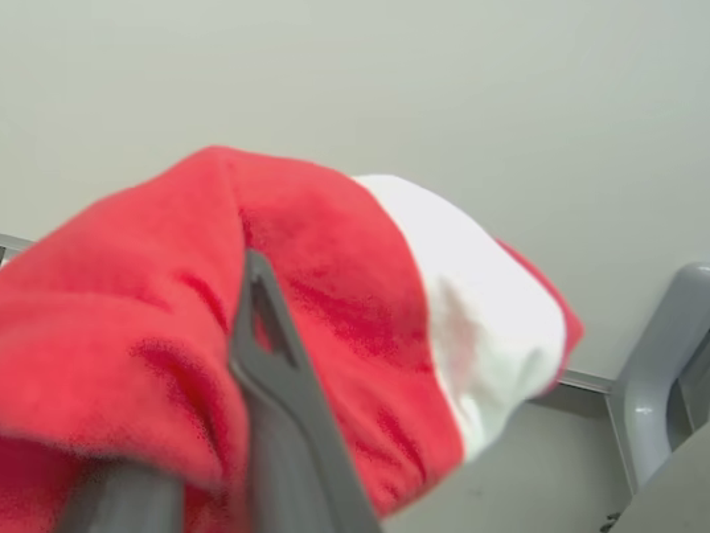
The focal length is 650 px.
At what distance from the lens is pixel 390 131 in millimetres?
595

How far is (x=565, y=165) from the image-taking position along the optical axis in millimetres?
597

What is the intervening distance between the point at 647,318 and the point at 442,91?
1.005ft

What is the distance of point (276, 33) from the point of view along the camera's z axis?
0.55m

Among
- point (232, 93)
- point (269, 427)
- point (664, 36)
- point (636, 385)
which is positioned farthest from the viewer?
point (636, 385)

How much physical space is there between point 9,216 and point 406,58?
0.50 meters

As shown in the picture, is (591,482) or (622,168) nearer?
(622,168)

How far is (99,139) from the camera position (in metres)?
0.64

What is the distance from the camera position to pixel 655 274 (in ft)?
2.14

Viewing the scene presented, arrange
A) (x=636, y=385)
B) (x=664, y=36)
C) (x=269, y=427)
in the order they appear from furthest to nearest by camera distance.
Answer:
(x=636, y=385), (x=664, y=36), (x=269, y=427)

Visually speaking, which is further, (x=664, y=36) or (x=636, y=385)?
(x=636, y=385)

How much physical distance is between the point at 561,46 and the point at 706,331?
32.5 cm

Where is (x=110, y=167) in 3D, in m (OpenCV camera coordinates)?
(-0.261, -0.106, 0.653)

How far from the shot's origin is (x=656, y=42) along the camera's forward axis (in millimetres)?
529

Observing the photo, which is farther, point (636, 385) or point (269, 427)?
point (636, 385)

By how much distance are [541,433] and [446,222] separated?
2.317 feet

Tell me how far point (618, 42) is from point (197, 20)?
34.1 cm

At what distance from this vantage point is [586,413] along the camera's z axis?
0.80m

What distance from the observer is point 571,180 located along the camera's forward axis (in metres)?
0.60

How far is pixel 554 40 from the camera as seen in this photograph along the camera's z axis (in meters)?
0.53

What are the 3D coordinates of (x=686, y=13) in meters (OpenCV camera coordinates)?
(0.240, -0.186, 0.513)

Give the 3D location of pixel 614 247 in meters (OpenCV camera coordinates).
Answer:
(0.230, -0.018, 0.641)

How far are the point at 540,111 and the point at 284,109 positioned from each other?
21.8 cm
